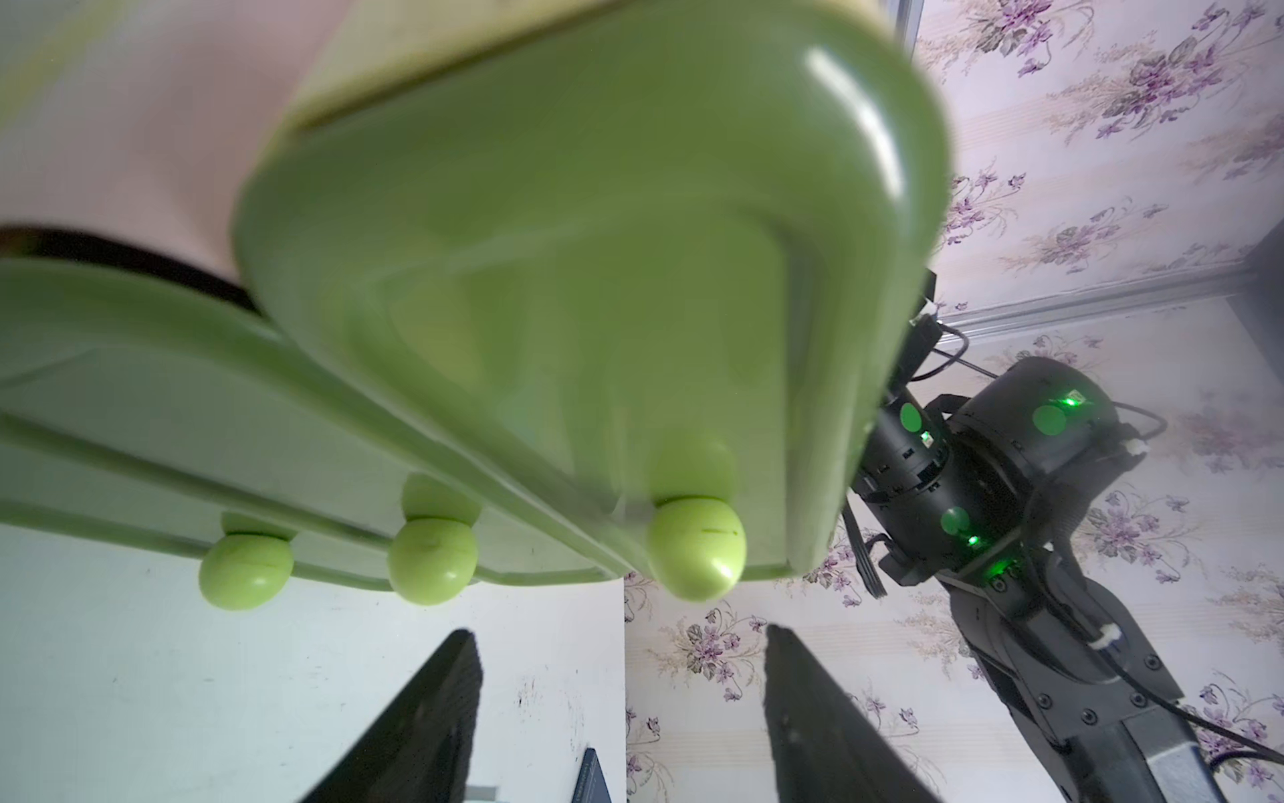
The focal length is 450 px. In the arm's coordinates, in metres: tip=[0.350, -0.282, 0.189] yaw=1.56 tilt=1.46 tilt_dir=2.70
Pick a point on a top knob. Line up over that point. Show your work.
Top knob: pixel (694, 549)
Where the gripper would land: (56, 686)
Gap right in the image: about -0.006 m, ignoring height (the point only appears right of the landing spot because of the viewpoint)
Gap up in the image: about 0.017 m
Image right, in the arm's axes = (cos(yaw), sin(yaw)) = (cos(1.56), sin(1.56)) = (0.011, 1.000)
Image up, in the arm's axes = (-sin(yaw), cos(yaw)) = (-1.000, 0.011)
Move = gap right * image right + gap up * image up = -0.006 * (0.011, 1.000) + 0.017 * (-1.000, 0.011) = (-0.017, -0.006) m
Target = tip + move = (0.350, -0.282) + (-0.017, -0.006) = (0.333, -0.288) m
Length of the move = sqrt((-0.017)^2 + (-0.006)^2) = 0.018 m
Lined up before the move (within 0.02 m)? 0.018 < 0.02, so yes
